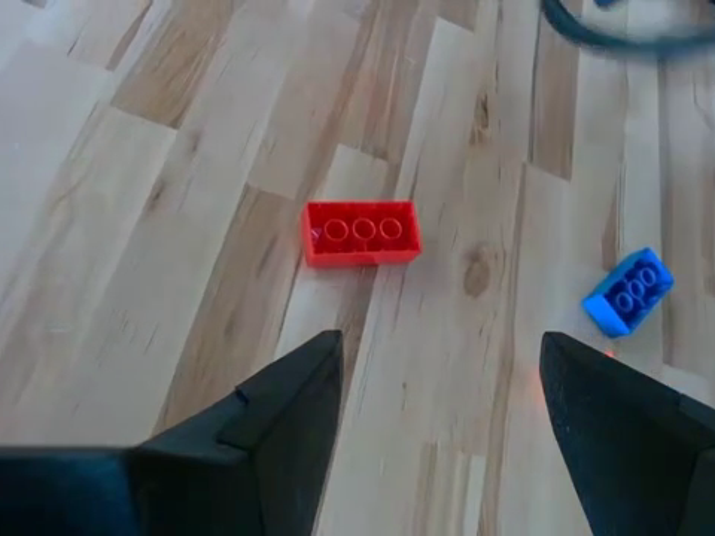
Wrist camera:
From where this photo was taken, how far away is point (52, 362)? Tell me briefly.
23.8 centimeters or so.
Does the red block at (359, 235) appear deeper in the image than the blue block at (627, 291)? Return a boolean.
False
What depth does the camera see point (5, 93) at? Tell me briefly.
The depth is 27.0 centimeters.
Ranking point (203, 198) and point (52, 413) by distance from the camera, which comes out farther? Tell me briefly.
I think point (203, 198).
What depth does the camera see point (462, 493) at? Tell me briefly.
It's about 26.7 centimeters away.
